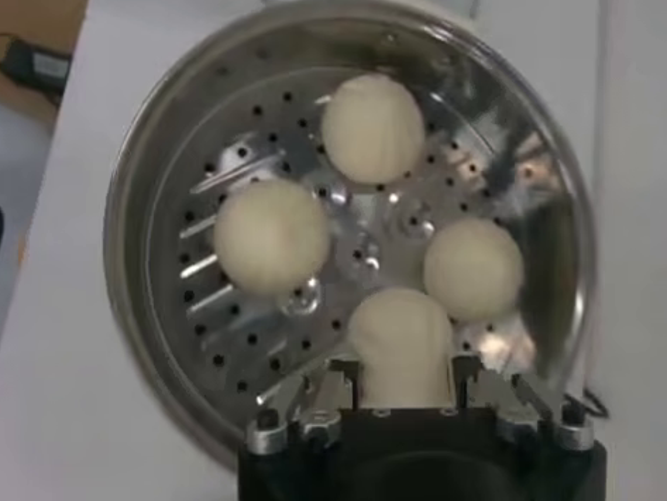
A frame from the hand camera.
Relative to the camera, the perforated tray at (x=260, y=336) sits at a depth of 31.0 centimeters.
Relative to the camera, the point at (x=28, y=40) sits at a depth of 117.2 centimeters.
Relative to the camera, the point at (x=370, y=62) sits at a depth of 33.4 centimeters.
Relative to the camera, the point at (x=659, y=50) sits at a depth of 53.1 centimeters.
Relative to the camera, the point at (x=66, y=223) sits at a depth of 44.9 centimeters.
Relative to the camera, the point at (x=48, y=24) sits at a depth of 118.5 centimeters.
The perforated tray at (x=260, y=336) and the point at (x=44, y=20) are 123.4 centimeters apart.
